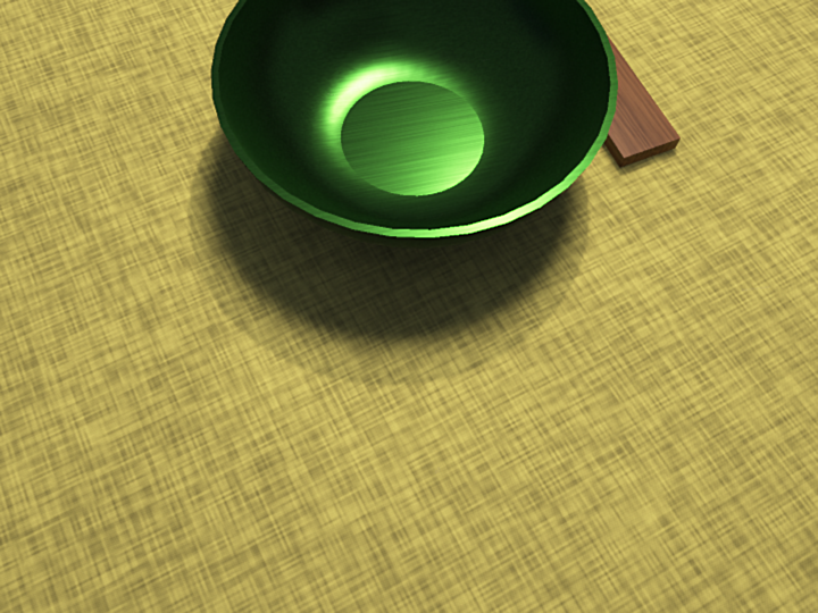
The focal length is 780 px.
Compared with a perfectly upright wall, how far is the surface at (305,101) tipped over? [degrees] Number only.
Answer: 58
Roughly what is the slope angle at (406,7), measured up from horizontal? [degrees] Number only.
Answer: 45
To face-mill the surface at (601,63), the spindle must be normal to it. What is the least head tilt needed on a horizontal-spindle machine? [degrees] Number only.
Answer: 14
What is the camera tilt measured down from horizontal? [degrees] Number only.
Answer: 64
